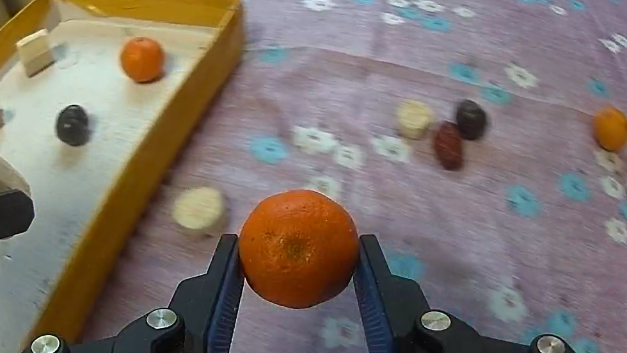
Need depth of the yellow-rimmed white tray at (22, 287) from the camera.
A) 182 mm B) 119 mm
Answer: A
70 mm wide hole, the bright orange mandarin at (299, 241) pass or not
A) No B) Yes
Answer: B
In this picture, how far from the camera is the bright orange mandarin at (299, 241)?
A) 616 mm B) 103 mm C) 339 mm D) 186 mm
Answer: B
What is the Euclidean distance between the bright orange mandarin at (299, 241) and the yellow-rimmed white tray at (22, 287)?
A) 134 mm B) 190 mm
Answer: B
